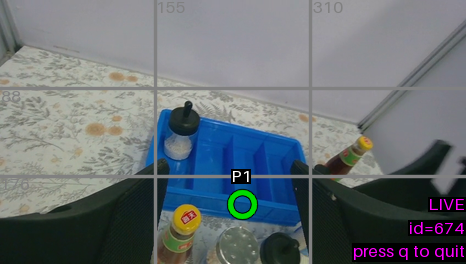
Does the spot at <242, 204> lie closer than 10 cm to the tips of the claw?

nope

